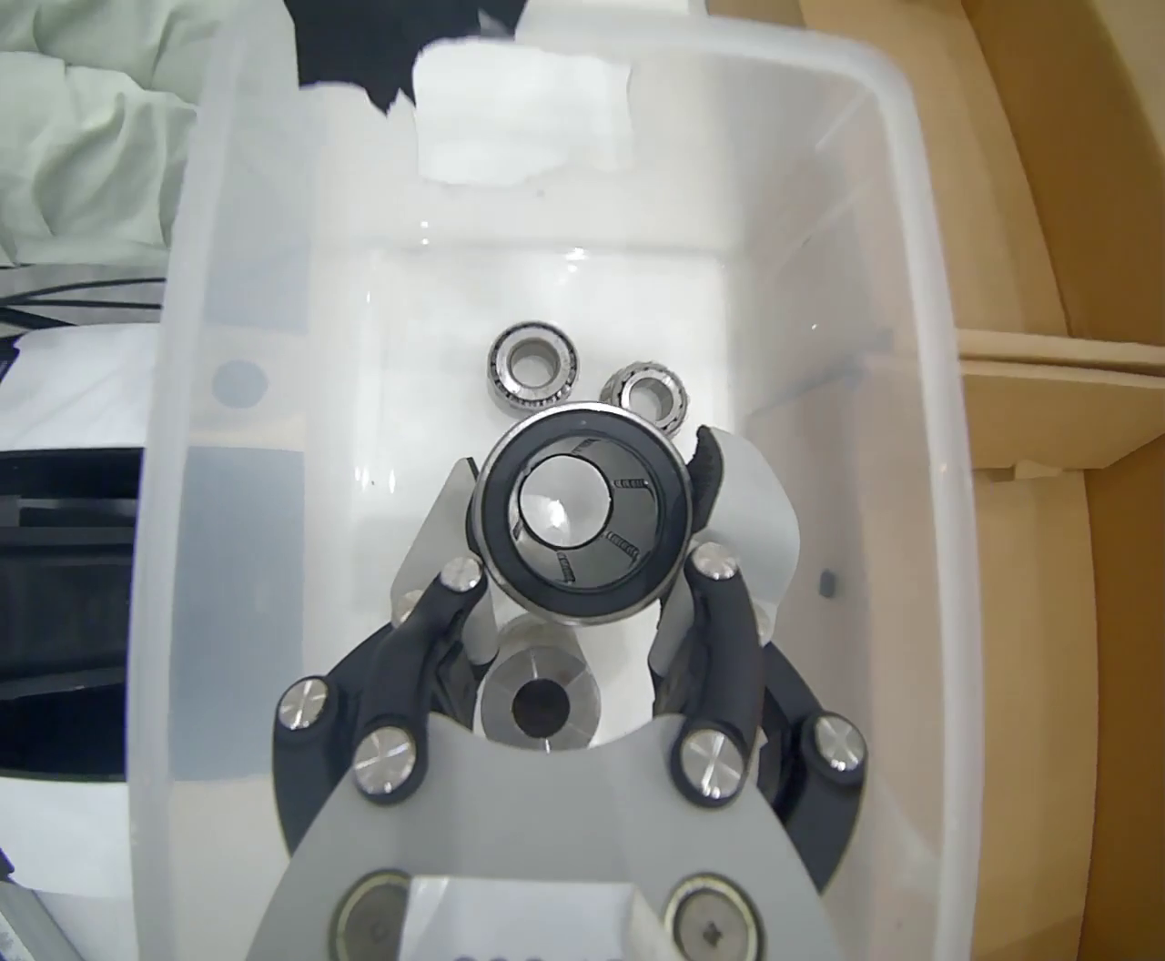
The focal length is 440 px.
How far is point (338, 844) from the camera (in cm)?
5.1
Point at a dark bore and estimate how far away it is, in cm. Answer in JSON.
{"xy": [541, 701], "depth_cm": 13.6}
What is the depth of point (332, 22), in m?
0.111
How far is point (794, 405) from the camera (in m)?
0.163
